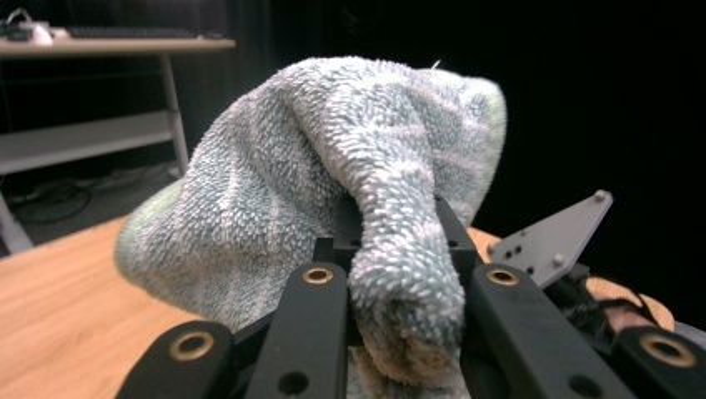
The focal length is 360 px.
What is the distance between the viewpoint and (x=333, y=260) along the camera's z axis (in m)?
0.084

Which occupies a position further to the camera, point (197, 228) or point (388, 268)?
point (197, 228)

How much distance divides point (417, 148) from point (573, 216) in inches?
7.34

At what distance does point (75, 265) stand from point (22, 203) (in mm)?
1695

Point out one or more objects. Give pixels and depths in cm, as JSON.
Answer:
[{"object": "fuzzy pale blue-green cloth", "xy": [275, 182], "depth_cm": 11.0}]

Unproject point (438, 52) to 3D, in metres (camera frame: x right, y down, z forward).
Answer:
(0.273, -0.473, 1.152)

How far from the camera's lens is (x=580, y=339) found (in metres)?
0.055

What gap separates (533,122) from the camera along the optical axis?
1.032 m

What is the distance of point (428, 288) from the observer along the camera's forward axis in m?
0.071

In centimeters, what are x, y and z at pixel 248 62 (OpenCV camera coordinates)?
(-50.7, -66.9, 174.7)

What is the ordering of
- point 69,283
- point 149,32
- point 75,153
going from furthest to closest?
1. point 75,153
2. point 149,32
3. point 69,283

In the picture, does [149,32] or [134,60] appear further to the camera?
[134,60]

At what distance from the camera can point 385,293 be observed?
71 millimetres

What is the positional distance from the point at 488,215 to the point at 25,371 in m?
1.184

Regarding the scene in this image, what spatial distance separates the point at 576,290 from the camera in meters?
0.220

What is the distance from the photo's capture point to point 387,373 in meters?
0.080

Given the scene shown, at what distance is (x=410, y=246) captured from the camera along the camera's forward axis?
0.075 meters

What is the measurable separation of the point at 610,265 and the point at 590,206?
3.300ft
